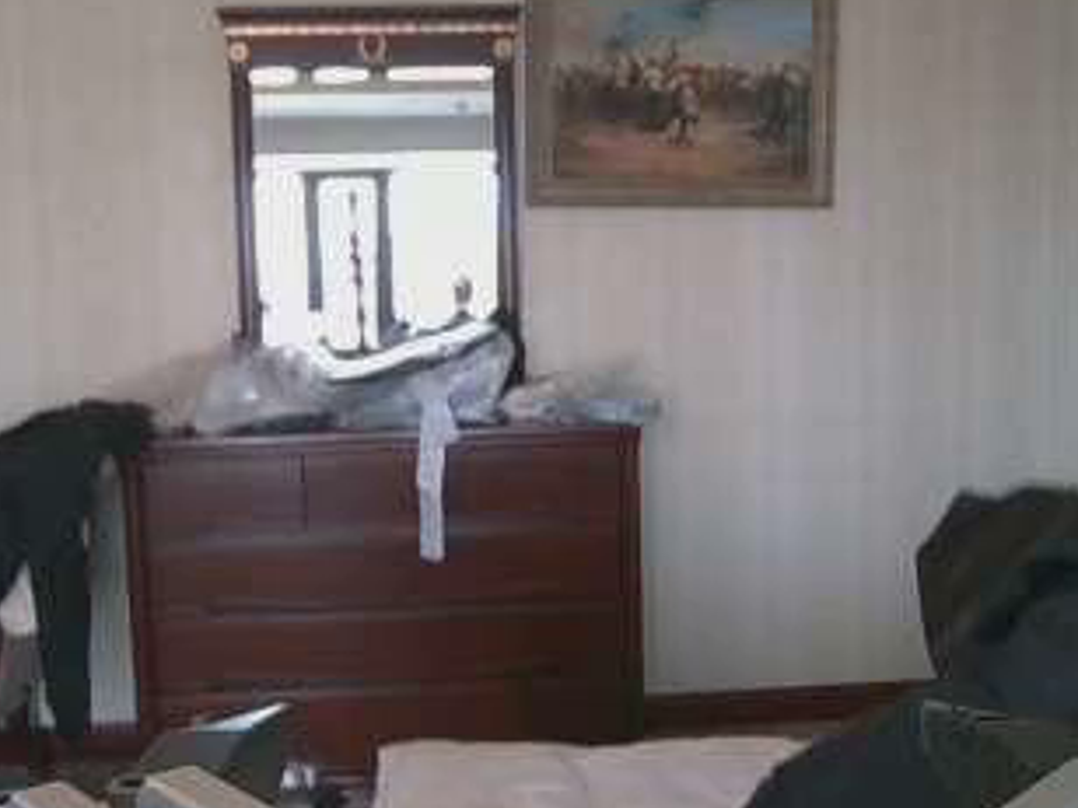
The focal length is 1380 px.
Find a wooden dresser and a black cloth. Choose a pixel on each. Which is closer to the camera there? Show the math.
Wooden dresser: at (278, 582), depth ≈ 313.5 cm
Black cloth: at (8, 512), depth ≈ 273.1 cm
Comparison: 273.1 < 313.5
Closer: black cloth
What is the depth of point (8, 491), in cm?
273.8
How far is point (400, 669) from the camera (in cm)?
317.5
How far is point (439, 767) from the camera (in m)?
1.660
